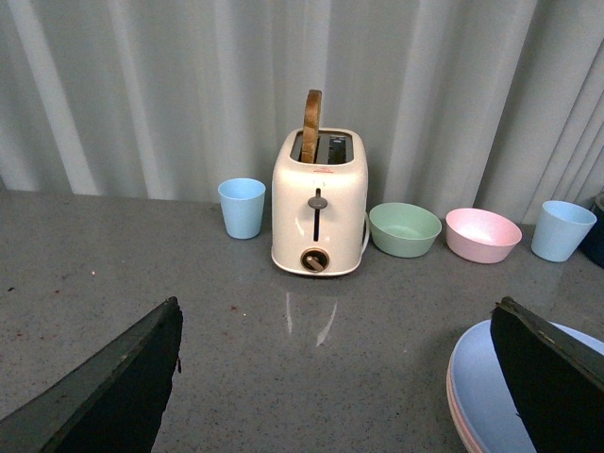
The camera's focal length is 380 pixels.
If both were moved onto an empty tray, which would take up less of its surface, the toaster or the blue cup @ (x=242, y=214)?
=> the blue cup
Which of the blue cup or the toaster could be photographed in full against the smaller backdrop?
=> the blue cup
